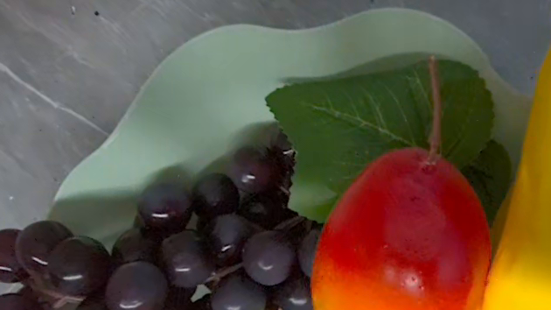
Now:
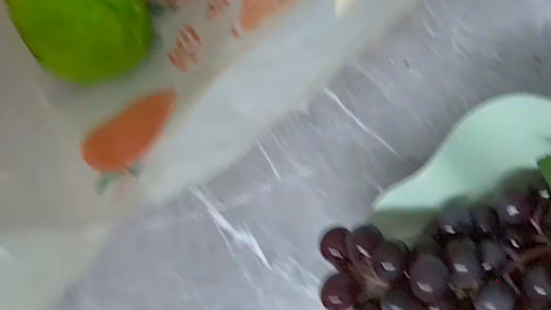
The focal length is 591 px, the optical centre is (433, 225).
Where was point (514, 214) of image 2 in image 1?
[251, 180]
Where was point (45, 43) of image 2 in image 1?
out of view
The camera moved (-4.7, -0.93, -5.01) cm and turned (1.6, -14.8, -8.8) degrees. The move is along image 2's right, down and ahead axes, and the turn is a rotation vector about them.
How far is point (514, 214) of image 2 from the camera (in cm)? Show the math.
Same point in image 1: (251, 180)
Lens distortion: small
Corrected for the turn = (251, 180) rotated by (-1.6, 14.8, 8.8) degrees = (416, 183)
Disparity in x = 416 - 514 = -98 px
Pixels from centre = 416 - 433 = -17 px
Depth = (focal length × move right - pixels from centre × move ahead) / disparity = (591 × (-4.7) - (-17) × (-5.01)) / (-98) = (-2777.7 - 85.17) / (-98) = -2862.87 / (-98) = 29.2 cm
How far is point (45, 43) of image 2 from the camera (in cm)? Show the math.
Same point in image 1: out of view, so can't triangulate
Depth ≈ 32.7 cm
